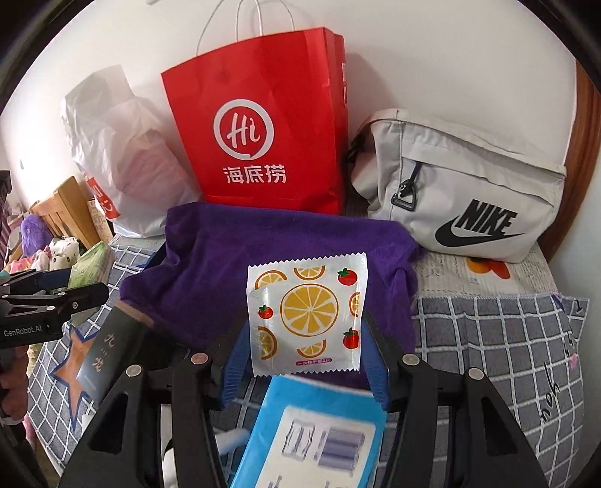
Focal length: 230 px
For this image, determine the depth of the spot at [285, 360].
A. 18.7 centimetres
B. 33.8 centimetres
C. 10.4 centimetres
C.

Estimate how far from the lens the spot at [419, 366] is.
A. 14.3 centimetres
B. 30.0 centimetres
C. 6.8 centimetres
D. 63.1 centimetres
C.

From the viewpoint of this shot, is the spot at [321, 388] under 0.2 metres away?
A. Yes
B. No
A.

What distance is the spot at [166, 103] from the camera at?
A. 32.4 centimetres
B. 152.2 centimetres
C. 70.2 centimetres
A.

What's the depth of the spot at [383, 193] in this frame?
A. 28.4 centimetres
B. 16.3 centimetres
A.

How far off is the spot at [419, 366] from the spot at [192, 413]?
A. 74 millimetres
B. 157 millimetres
A.

